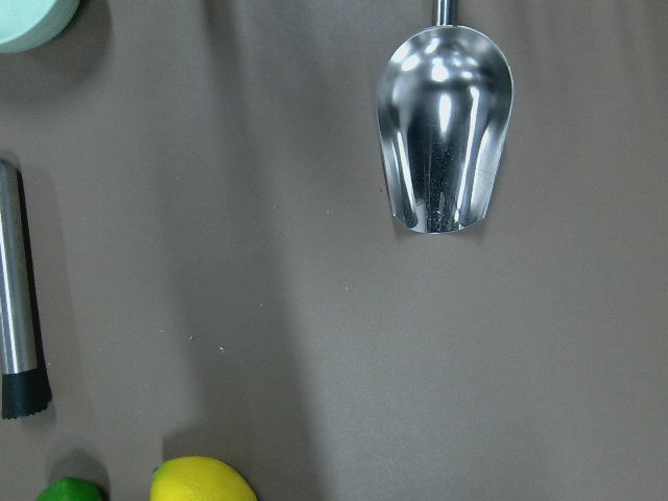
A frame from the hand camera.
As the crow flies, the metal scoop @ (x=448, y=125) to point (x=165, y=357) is 28.8 cm.
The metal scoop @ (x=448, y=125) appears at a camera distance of 35.1 cm.
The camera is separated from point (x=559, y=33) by 37.1 cm.
